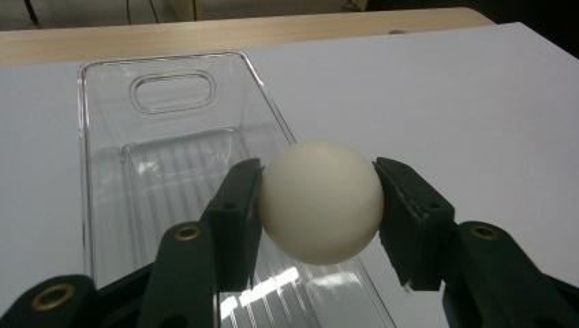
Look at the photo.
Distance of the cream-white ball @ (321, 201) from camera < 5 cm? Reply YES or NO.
NO.

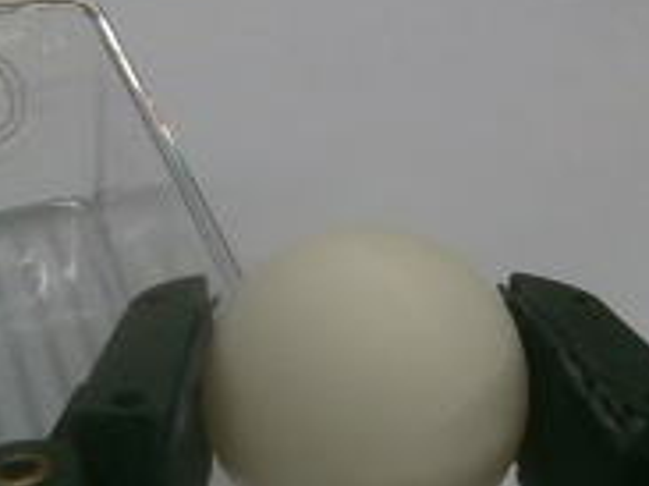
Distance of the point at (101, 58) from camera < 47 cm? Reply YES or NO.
YES.

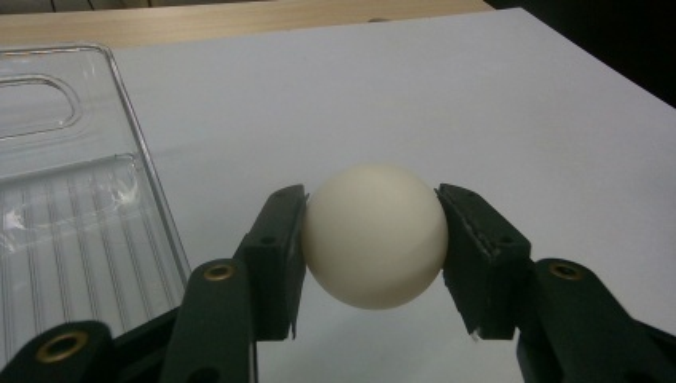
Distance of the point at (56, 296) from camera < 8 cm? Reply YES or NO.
NO.

